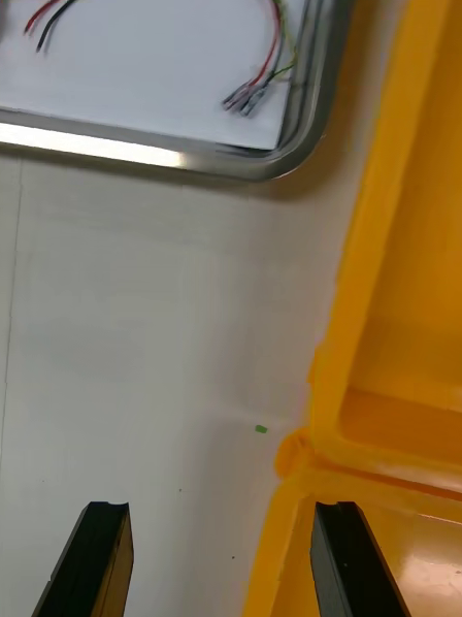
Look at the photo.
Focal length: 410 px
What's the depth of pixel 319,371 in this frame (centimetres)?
20.2 centimetres
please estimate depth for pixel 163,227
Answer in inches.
10.3 inches
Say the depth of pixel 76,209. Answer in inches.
10.5 inches
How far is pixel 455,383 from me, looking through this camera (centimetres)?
25.9 centimetres
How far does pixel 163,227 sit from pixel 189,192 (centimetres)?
2.8 centimetres
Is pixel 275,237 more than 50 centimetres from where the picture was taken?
no
